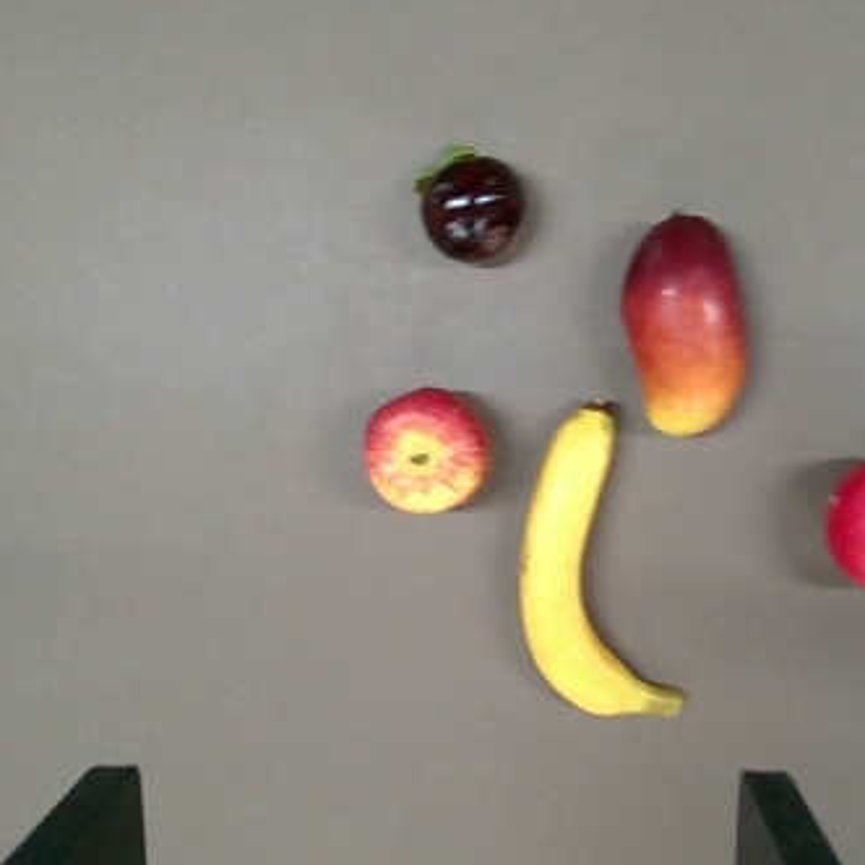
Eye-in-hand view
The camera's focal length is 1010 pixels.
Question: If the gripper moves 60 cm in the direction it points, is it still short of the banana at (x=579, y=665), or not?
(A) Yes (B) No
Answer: B

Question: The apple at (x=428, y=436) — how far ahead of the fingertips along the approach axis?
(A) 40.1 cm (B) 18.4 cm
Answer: A

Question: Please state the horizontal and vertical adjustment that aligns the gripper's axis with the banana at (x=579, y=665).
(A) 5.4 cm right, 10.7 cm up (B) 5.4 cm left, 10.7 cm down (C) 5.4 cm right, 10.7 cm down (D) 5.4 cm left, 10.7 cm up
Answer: C

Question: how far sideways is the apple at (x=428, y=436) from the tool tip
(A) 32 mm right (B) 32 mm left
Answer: B

